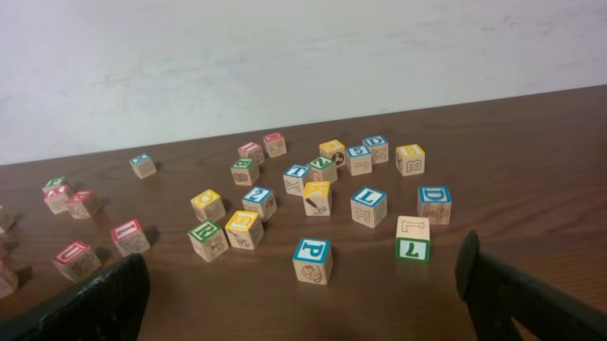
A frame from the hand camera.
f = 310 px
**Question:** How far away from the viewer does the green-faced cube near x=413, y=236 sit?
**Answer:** 0.285 meters.

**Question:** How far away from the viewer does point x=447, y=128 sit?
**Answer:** 0.518 meters.

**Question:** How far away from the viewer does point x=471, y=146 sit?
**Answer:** 0.457 meters.

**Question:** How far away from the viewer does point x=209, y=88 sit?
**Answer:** 0.593 meters.

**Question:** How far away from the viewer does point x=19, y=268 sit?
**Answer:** 0.379 meters.

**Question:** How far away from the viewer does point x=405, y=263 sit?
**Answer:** 0.297 meters.

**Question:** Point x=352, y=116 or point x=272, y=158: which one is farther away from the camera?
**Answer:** Point x=352, y=116.

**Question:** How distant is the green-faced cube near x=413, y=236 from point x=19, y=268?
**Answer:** 0.467 meters.

